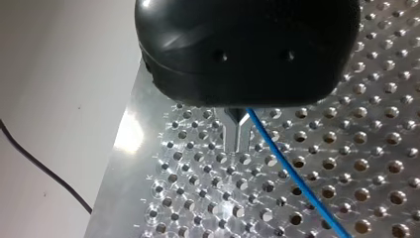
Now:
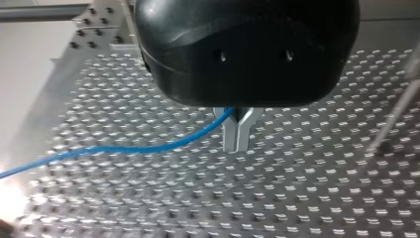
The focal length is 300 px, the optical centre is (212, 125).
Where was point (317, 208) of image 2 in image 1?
out of view
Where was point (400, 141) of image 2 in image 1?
out of view
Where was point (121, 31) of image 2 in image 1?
out of view
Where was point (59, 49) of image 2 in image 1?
out of view
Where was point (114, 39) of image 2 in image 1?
out of view
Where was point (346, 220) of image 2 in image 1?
out of view
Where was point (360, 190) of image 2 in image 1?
out of view
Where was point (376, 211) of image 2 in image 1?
out of view
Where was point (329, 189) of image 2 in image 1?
out of view
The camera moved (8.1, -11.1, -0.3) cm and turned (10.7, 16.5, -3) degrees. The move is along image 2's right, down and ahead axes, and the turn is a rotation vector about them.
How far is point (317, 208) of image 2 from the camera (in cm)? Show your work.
In image 1: out of view, so can't triangulate
Estimated depth ~ 27.9 cm
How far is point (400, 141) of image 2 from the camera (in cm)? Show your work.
In image 1: out of view, so can't triangulate
Estimated depth ~ 31.6 cm
